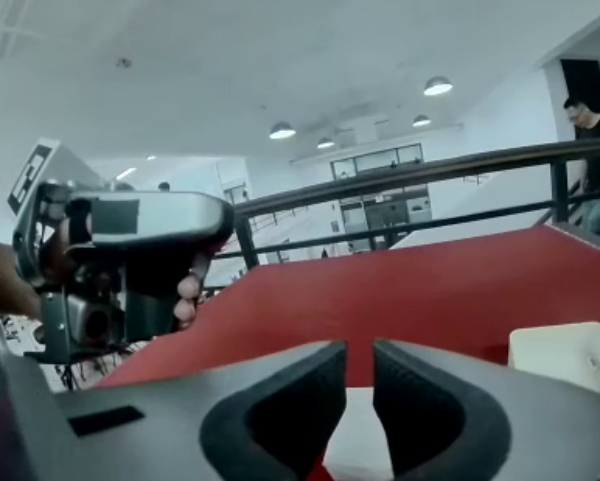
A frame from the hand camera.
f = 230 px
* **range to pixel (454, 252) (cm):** 59
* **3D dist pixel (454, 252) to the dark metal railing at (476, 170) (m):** 0.35
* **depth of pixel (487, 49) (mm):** 2435
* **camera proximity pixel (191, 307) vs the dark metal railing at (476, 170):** pixel (191, 307)
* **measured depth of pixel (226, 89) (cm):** 397
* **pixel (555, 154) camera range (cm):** 51
